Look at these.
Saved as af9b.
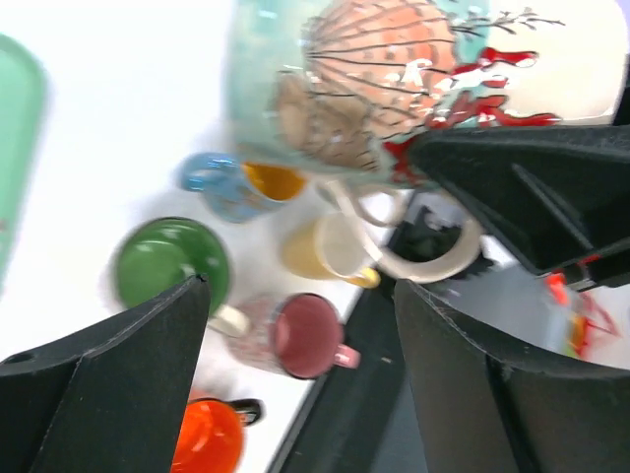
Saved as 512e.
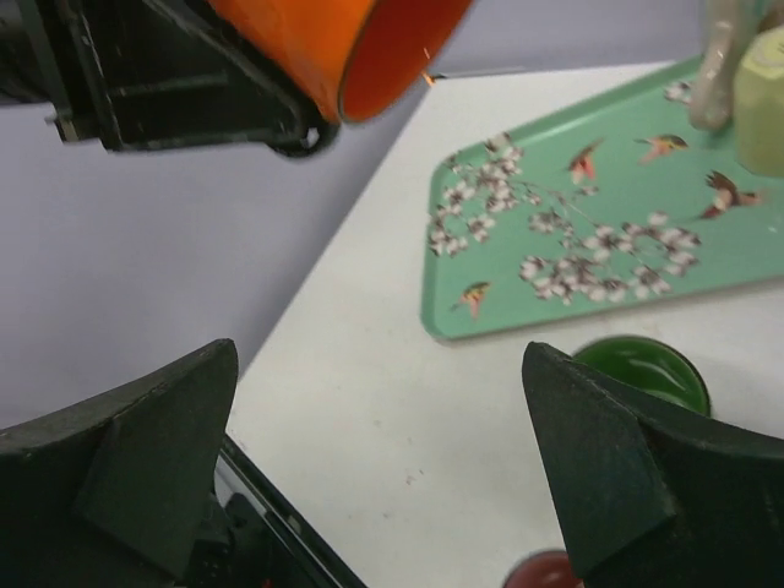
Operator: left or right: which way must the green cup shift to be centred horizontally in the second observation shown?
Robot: left
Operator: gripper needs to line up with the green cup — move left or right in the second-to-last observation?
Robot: left
